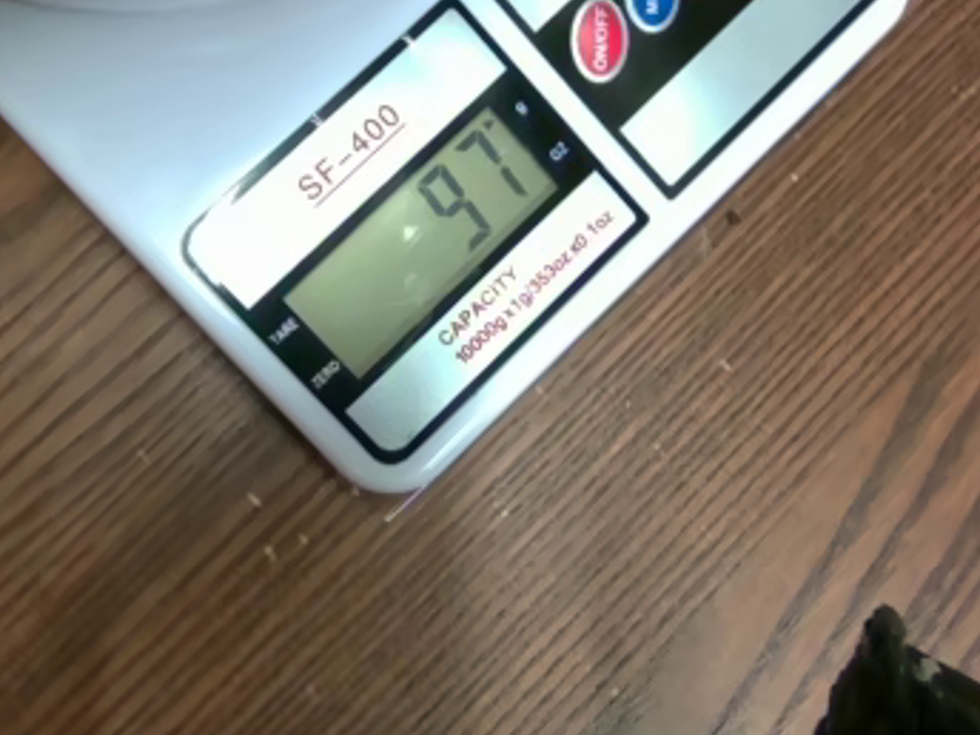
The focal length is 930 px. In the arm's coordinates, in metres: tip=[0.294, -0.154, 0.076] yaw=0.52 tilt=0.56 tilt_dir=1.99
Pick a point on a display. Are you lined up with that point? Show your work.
Display: pixel (457, 206)
Going straight down, the gripper lands at: (376, 570)
Offset right in the picture ~ 0.013 m
Offset up in the picture ~ 0.067 m
Picture right, in the arm's axes = (cos(yaw), sin(yaw)) = (cos(0.52), sin(0.52)) = (0.868, 0.497)
Picture up, in the arm's axes = (-sin(yaw), cos(yaw)) = (-0.497, 0.868)
Move = offset right * picture right + offset up * picture up = 0.013 * (0.868, 0.497) + 0.067 * (-0.497, 0.868) = (-0.022, 0.065) m
Target = tip + move = (0.294, -0.154) + (-0.022, 0.065) = (0.272, -0.089) m
Length of the move = sqrt((-0.022)**2 + 0.065**2) = 0.069 m
Lined up (within 0.02 m)? 0.069 >= 0.02, so no
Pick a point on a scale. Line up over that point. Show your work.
Scale: pixel (400, 92)
Going straight down, the gripper lands at: (376, 570)
Offset right in the picture ~ 0.002 m
Offset up in the picture ~ 0.088 m
Picture right, in the arm's axes = (cos(yaw), sin(yaw)) = (cos(0.52), sin(0.52)) = (0.868, 0.497)
Picture up, in the arm's axes = (-sin(yaw), cos(yaw)) = (-0.497, 0.868)
Move = offset right * picture right + offset up * picture up = 0.002 * (0.868, 0.497) + 0.088 * (-0.497, 0.868) = (-0.042, 0.077) m
Target = tip + move = (0.294, -0.154) + (-0.042, 0.077) = (0.252, -0.077) m
Length of the move = sqrt((-0.042)**2 + 0.077**2) = 0.088 m
Already lined up (within 0.02 m)? 0.088 >= 0.02, so no
